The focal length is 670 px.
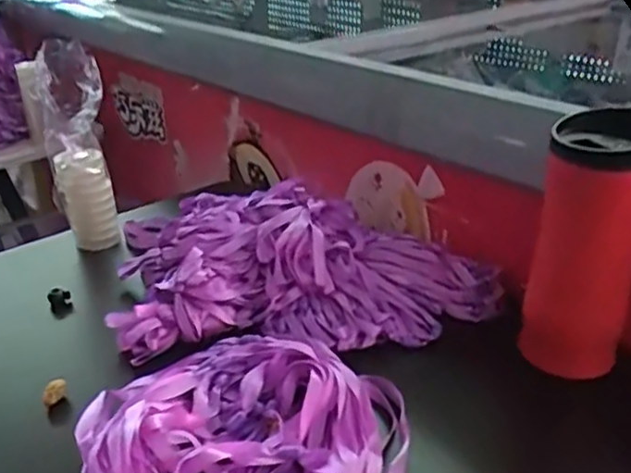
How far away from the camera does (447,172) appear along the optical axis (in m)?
0.678

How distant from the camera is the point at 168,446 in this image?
42.7cm

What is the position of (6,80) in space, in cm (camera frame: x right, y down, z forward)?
(-63.8, -32.3, 138.6)

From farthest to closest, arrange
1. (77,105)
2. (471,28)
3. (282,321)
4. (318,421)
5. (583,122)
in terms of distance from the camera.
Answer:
1. (471,28)
2. (77,105)
3. (282,321)
4. (583,122)
5. (318,421)

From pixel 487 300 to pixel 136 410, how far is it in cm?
33.4

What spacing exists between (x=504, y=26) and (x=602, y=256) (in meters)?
0.818

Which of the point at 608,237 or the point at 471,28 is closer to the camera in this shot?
the point at 608,237

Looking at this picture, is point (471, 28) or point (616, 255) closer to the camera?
point (616, 255)

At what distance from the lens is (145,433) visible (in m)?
0.415

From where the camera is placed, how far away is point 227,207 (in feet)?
2.175

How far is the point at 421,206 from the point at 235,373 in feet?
1.005

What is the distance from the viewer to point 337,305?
22.75 inches

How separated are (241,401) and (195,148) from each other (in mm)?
736

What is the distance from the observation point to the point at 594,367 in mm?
515

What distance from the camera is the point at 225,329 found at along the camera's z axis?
0.571m

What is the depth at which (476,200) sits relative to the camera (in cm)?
66.3

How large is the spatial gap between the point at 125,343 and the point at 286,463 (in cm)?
18.5

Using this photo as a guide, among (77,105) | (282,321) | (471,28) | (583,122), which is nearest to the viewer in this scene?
(583,122)

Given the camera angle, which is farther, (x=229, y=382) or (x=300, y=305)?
(x=300, y=305)

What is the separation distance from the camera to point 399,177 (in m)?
0.740

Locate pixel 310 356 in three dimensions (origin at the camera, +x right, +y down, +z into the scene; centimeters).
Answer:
(-0.4, 8.5, 47.1)

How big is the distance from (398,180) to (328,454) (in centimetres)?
39.2

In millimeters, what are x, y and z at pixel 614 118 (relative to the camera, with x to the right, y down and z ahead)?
(213, -83, 490)
